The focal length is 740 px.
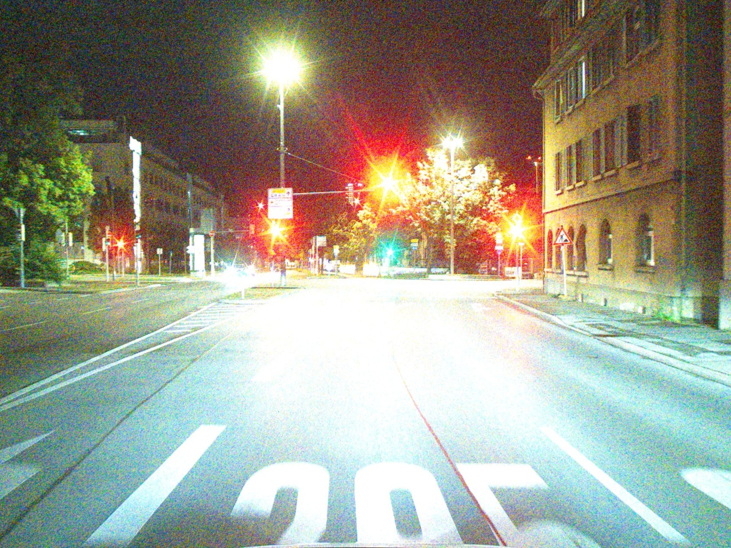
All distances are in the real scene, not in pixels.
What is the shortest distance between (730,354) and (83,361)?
10.6 meters

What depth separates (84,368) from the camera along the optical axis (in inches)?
413

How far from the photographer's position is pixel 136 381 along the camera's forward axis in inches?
377

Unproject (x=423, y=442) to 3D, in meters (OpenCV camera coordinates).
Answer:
(0.51, 1.42, 6.56)

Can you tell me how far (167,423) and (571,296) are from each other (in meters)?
25.7

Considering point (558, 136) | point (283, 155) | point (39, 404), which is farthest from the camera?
point (283, 155)

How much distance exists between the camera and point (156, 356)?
39.6ft

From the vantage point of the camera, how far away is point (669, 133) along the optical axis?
67.7 ft

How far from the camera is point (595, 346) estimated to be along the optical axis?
15014mm

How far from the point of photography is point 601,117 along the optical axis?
89.4 ft

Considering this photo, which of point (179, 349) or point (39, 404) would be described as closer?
point (39, 404)

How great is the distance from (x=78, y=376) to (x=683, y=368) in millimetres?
9078

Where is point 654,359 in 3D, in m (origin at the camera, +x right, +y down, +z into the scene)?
(4.99, 1.40, 12.83)

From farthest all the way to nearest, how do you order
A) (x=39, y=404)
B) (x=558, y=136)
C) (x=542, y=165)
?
(x=542, y=165) → (x=558, y=136) → (x=39, y=404)

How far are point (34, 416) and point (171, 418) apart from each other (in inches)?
53.5

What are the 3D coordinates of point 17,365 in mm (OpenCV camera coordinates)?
(-5187, 1295, 10886)

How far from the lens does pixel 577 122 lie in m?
30.5

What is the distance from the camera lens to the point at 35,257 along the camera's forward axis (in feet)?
149

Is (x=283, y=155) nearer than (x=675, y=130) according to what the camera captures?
No

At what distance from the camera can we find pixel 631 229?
2385 cm

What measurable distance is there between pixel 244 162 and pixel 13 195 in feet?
47.6

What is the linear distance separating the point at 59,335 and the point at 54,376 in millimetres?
6039

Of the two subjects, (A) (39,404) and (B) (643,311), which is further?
(B) (643,311)
